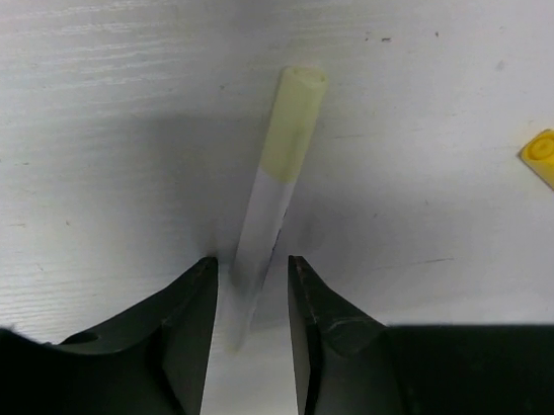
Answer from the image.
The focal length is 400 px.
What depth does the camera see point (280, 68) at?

105 millimeters.

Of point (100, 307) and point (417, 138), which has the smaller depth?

Point (417, 138).

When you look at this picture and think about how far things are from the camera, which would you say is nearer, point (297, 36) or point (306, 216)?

Point (297, 36).

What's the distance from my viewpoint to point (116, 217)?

127 millimeters.

